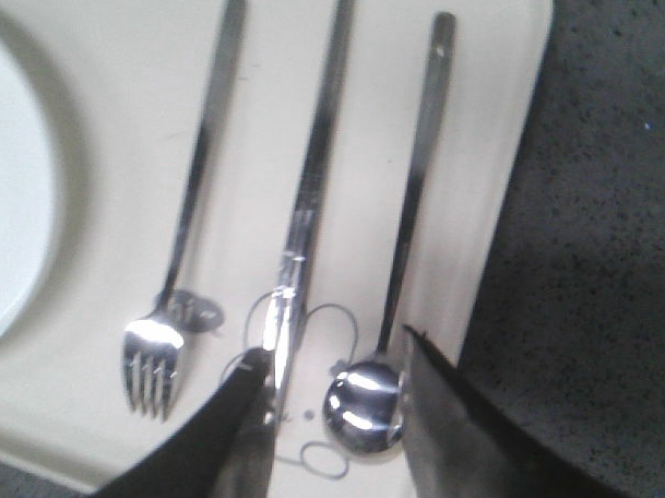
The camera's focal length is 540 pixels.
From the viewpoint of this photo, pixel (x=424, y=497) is 10.0 cm away.
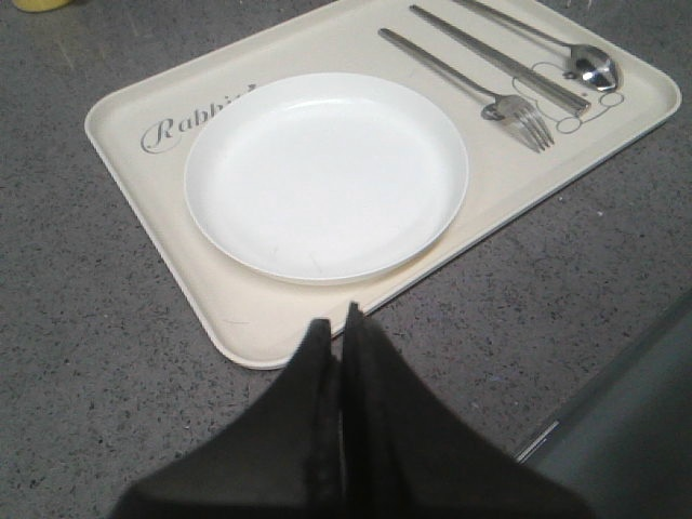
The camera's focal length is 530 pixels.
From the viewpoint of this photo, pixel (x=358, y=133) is 38.5 cm away.
